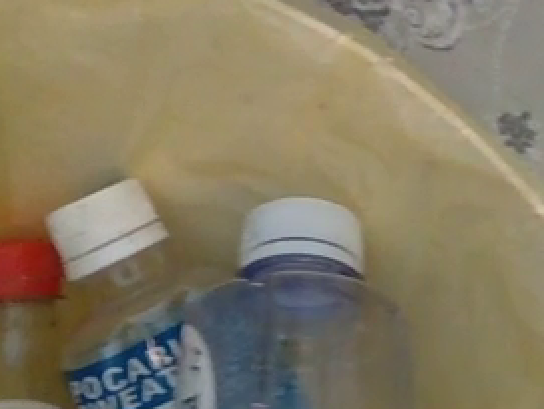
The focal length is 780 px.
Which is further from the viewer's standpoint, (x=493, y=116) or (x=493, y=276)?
(x=493, y=116)

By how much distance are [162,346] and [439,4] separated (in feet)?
0.384

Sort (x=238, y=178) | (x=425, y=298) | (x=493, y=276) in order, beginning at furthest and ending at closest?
(x=238, y=178) > (x=425, y=298) > (x=493, y=276)

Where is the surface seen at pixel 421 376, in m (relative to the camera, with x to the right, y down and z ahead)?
(0.039, 0.044, 0.202)

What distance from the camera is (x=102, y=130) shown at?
22.2 cm

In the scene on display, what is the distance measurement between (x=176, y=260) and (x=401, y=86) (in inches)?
3.87

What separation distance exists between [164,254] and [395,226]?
75 millimetres

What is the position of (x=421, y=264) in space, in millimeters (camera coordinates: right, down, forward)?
(37, 15, 191)

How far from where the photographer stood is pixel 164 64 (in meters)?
0.199

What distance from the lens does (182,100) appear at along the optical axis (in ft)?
0.682

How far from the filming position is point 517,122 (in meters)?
0.201

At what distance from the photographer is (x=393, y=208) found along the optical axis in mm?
191

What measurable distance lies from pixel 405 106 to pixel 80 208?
106 millimetres

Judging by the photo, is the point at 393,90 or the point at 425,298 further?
the point at 425,298

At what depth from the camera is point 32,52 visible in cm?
20.0

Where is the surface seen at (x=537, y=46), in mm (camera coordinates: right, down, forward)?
(64, -38, 183)

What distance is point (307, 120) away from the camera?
0.194 metres

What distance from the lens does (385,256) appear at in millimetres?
201

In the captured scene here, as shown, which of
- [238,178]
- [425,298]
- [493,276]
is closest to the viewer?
[493,276]

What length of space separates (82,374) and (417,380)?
9.2 centimetres

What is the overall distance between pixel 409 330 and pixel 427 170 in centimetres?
4.6

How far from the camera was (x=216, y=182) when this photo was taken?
0.744 feet
